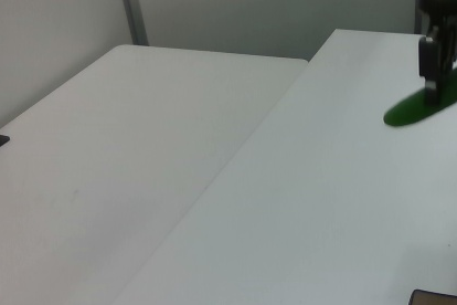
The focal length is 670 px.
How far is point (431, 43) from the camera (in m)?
0.90
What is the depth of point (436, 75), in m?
0.93
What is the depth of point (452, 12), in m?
0.91
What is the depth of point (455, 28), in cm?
95.3
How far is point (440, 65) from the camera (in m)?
0.95
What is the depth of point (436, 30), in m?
0.92
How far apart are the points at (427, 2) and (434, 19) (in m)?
0.02
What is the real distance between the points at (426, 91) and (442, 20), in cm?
10.3
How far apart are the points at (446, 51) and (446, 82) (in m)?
0.07
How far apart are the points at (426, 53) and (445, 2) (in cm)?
7.0
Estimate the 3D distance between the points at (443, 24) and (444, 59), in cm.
4.9
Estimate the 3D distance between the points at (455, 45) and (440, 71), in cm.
5.2
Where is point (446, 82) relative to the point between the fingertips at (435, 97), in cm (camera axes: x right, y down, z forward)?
1.7, -2.4, 0.4
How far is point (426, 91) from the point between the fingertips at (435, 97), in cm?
3.8
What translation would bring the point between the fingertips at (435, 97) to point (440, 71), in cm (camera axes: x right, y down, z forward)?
-0.3, -2.8, -5.2
